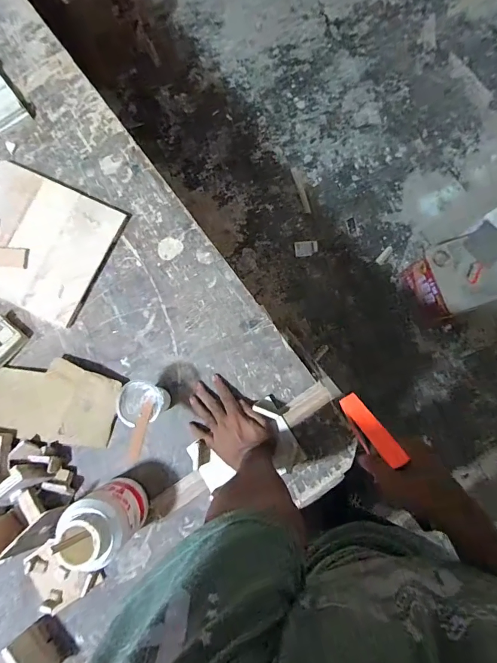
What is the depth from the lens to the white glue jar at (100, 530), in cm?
56.7
